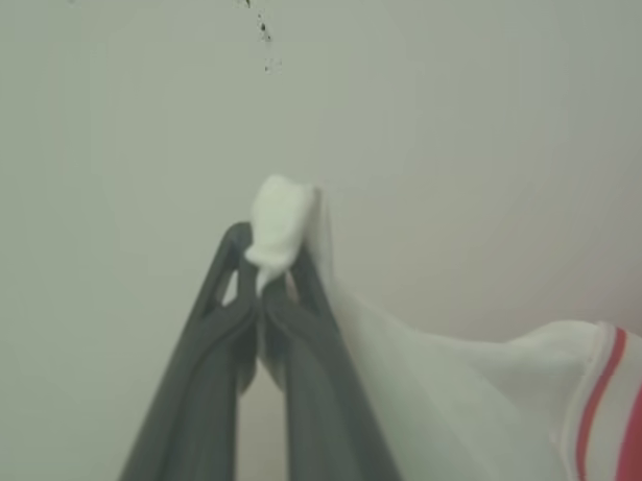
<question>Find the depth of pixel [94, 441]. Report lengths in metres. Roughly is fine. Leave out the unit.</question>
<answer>0.26</answer>
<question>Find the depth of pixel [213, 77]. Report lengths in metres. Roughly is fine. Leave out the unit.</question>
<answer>0.26</answer>
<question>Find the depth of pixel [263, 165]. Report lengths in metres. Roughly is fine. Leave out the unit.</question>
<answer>0.26</answer>
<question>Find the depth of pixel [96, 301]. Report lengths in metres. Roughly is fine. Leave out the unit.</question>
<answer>0.26</answer>
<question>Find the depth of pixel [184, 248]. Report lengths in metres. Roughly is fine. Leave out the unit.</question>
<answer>0.26</answer>
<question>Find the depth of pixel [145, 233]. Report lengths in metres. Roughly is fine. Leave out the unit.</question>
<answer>0.26</answer>
